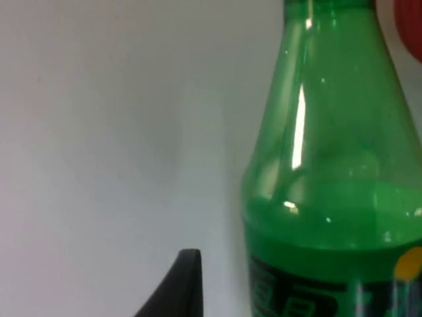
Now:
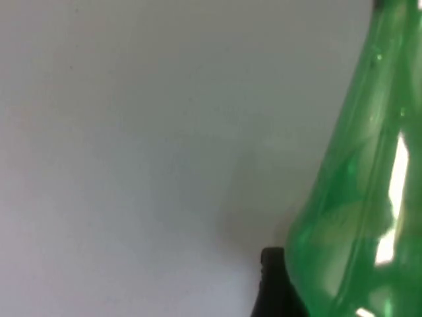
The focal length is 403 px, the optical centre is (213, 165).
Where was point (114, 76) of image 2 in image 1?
[142, 57]
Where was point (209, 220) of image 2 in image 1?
[210, 171]
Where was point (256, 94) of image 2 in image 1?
[247, 74]
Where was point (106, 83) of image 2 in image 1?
[136, 63]
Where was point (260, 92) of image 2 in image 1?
[250, 72]
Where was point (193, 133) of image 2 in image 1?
[199, 103]
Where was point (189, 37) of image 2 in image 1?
[198, 29]
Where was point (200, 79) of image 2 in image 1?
[205, 61]
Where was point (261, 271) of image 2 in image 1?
on the gripper
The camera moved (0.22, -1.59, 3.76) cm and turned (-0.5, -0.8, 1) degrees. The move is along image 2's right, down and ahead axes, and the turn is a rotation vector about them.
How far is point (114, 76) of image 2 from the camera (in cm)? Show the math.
Match in image 1: (142, 57)
Lens distortion: small
With the camera's turn undone = (142, 57) rotated by (0.5, 0.8, -1) degrees = (146, 55)
Disparity in x = 146 - 114 = 32 px
Pixels from centre = 146 - 213 = -67 px
Depth = (focal length · move right - pixels from centre · move ahead) / disparity = (403 · 0.22 - (-67) · 3.76) / 32 = (88.66 - (-251.92)) / 32 = 340.58 / 32 = 10.6 cm
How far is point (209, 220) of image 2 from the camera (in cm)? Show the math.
Match in image 1: (210, 171)
Lens distortion: small
With the camera's turn undone = (210, 171) rotated by (0.5, 0.8, -1) degrees = (216, 167)
Disparity in y = 167 - 220 = -53 px
Pixels from centre = 167 - 165 = 2 px
Depth = (focal length · move down - pixels from centre · move ahead) / disparity = (403 · (-1.59) - 2 · 3.76) / (-53) = (-640.77 - 7.52) / (-53) = -648.29 / (-53) = 12.2 cm
